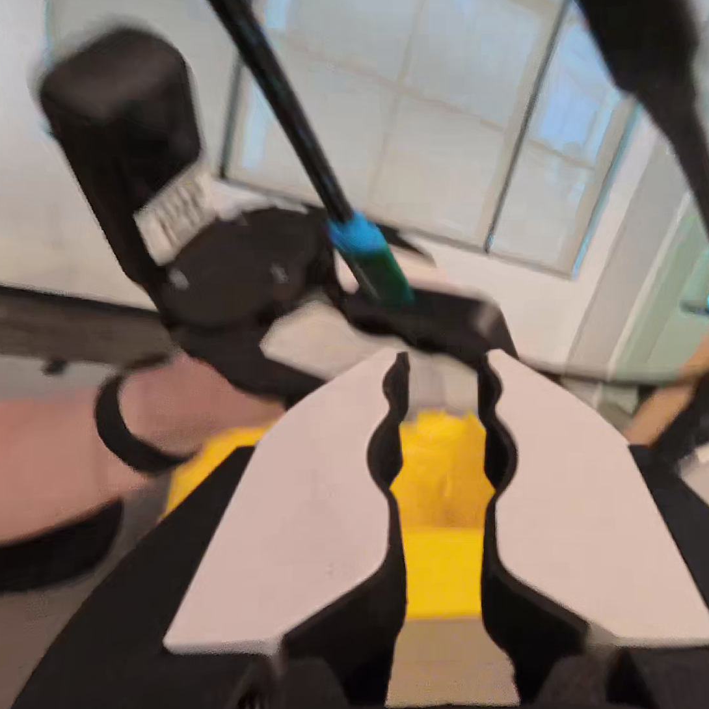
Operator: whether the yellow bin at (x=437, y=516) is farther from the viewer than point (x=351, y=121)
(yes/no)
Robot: No.
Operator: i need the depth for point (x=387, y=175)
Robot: Approximately 297.6 centimetres.
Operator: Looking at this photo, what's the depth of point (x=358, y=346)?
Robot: Approximately 19.9 centimetres.
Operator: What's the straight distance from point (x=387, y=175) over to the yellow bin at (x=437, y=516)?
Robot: Close to 268.7 centimetres.
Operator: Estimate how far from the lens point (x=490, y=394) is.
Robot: 10.9 centimetres from the camera.
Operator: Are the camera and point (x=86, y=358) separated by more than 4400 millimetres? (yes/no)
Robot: No.
